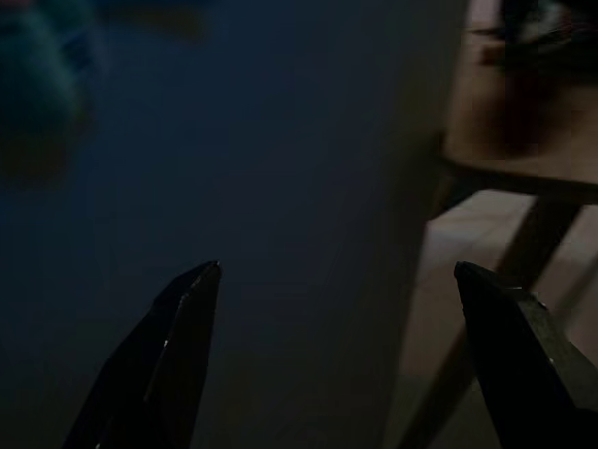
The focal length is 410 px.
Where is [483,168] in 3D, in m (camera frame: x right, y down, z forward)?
(0.169, -0.051, 0.375)

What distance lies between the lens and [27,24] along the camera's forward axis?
0.549ft

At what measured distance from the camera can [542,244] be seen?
0.419 metres

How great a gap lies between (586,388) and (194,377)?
7.2 cm

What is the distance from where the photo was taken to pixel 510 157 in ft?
1.288

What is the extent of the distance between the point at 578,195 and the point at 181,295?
0.401 m

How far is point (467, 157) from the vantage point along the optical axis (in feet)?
1.272

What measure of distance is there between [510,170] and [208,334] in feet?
1.167

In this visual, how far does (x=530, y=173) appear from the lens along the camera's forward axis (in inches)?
14.62

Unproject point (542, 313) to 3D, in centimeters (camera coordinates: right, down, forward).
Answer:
(4.8, 1.8, 8.0)

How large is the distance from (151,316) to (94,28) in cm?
17.8

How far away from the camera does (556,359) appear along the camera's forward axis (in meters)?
0.070

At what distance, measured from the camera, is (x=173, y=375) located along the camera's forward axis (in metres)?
0.077

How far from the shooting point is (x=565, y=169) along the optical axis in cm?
37.9

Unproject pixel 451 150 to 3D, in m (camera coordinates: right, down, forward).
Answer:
(0.147, -0.072, 0.397)

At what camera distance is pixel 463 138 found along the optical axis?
1.378 ft
